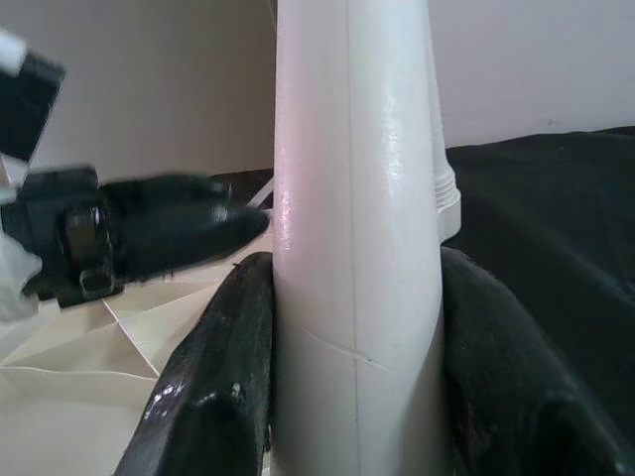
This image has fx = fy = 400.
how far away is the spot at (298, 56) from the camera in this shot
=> 8.2 cm
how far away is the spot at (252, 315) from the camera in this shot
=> 6.8 cm
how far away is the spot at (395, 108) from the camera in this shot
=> 7.6 cm
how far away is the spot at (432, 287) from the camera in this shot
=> 7.1 cm
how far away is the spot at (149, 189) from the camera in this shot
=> 18.7 cm
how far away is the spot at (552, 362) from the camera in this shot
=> 5.6 cm
